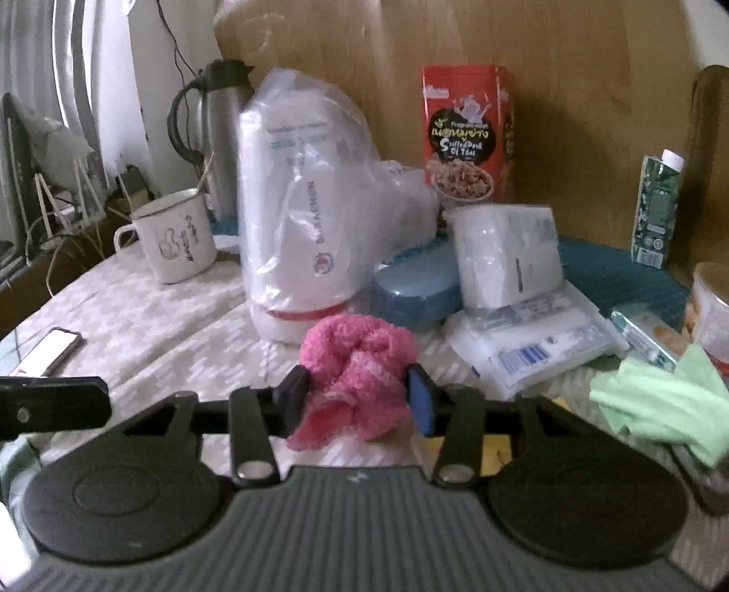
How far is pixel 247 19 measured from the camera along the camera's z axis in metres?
0.429

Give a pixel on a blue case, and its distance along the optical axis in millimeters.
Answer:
(415, 290), 199 millimeters

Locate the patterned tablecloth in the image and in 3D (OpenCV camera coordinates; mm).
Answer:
(150, 318), at (-186, 23, 265)

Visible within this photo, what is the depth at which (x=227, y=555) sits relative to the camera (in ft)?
0.118

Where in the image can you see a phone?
(51,348)

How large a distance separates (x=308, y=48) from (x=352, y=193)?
1.330 feet

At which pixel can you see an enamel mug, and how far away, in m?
(176,237), 0.303 m

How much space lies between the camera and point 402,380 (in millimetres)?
119

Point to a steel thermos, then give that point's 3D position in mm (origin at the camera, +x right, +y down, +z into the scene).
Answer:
(219,133), at (-203, -236, 433)

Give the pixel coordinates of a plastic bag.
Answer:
[300,217]

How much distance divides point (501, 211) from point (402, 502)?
0.170m

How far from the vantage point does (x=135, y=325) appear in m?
0.259

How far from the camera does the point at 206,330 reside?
0.783 ft

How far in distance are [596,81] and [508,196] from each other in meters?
0.185

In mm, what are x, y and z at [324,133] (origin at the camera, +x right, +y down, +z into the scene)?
(-17, -86, 169)

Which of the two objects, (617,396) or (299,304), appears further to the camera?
(299,304)

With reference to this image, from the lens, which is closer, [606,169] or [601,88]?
[601,88]

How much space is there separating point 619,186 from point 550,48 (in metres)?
0.179

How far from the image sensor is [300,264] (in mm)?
194

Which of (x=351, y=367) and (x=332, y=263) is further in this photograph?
(x=332, y=263)

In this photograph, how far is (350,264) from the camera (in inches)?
8.16

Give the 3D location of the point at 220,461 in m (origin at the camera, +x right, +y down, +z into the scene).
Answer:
(-0.067, 0.082, 0.143)

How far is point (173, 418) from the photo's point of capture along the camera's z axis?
0.243ft
